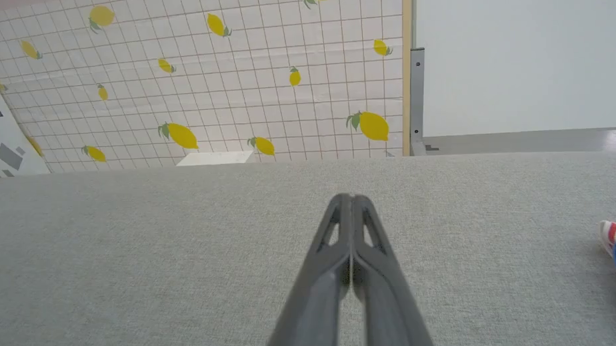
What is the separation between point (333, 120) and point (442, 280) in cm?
72.4

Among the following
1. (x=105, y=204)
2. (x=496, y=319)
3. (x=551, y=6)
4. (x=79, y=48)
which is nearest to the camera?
(x=496, y=319)

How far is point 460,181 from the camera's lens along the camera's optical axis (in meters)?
0.351

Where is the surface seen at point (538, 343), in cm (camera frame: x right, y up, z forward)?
(14.3, -10.7, 18.9)

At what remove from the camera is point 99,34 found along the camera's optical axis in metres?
0.928

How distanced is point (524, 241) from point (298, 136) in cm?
76.3

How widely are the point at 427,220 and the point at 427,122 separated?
33.07 inches

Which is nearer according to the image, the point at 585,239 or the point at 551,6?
the point at 585,239

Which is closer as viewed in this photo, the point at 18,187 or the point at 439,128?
the point at 18,187

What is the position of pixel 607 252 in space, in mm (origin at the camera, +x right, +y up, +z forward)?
(242, -65, 238)

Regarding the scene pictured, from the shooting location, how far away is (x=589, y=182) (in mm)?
322

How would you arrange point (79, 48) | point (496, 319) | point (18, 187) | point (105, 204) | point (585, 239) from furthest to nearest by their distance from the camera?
point (79, 48)
point (18, 187)
point (105, 204)
point (585, 239)
point (496, 319)

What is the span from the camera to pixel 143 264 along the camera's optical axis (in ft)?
1.008

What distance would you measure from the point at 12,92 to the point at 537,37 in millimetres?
1605

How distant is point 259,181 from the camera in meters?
0.415

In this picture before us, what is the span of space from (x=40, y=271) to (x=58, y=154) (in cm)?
107.8

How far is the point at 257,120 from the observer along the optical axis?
976 millimetres

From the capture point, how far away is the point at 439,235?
280 millimetres

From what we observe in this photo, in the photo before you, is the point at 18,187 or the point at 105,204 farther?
the point at 18,187

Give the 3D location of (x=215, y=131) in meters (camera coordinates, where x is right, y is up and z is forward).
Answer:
(-0.276, 0.126, 1.022)

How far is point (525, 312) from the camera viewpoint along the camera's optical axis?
207 mm

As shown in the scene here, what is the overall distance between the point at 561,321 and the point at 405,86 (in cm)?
72.1

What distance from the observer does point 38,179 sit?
0.552 meters
